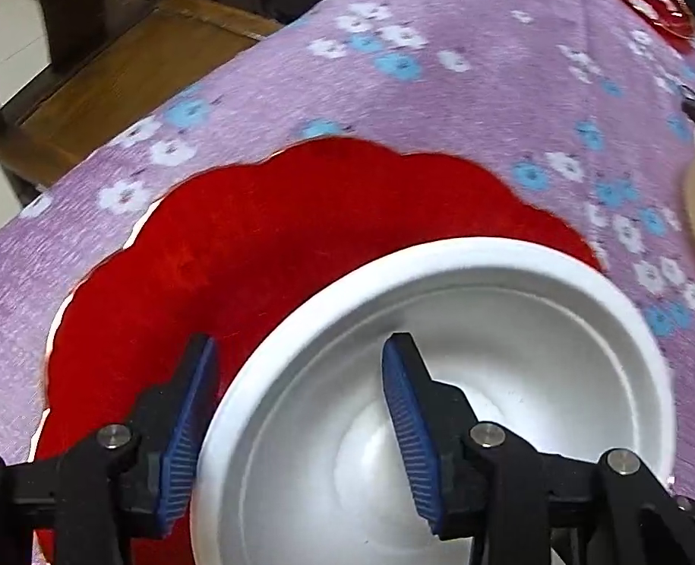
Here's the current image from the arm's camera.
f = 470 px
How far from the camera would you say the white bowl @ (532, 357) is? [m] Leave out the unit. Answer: 0.150
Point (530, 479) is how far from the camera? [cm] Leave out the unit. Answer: 7.4
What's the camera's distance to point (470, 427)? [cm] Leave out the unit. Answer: 9.0
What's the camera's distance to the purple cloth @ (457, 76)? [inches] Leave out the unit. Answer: 10.1
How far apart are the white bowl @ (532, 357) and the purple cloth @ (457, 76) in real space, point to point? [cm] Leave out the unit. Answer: 18.4
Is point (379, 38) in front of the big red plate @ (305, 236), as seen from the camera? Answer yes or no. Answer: no
